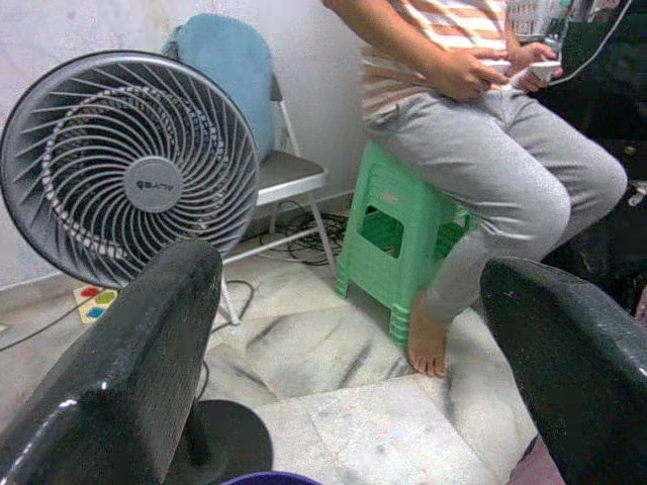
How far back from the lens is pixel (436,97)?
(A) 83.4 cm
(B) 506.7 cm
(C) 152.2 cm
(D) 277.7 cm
(A)
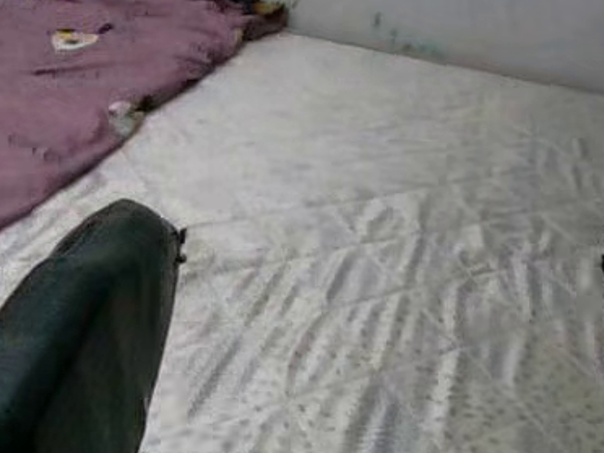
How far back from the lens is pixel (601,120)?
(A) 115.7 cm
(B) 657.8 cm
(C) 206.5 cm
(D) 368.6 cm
(A)
